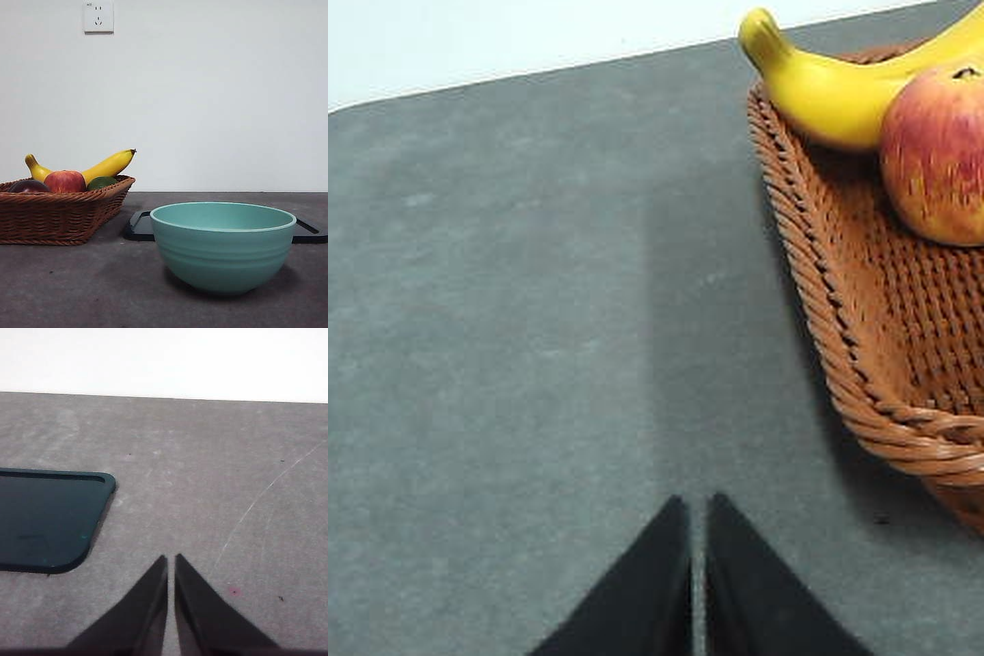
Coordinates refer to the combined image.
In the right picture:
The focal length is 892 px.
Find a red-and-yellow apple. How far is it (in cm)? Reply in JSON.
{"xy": [969, 150], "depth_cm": 34.0}
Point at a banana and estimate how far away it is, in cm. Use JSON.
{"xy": [981, 20], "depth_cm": 40.6}
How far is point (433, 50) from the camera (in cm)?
70.7
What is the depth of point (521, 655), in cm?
25.4
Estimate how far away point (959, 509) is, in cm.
25.3
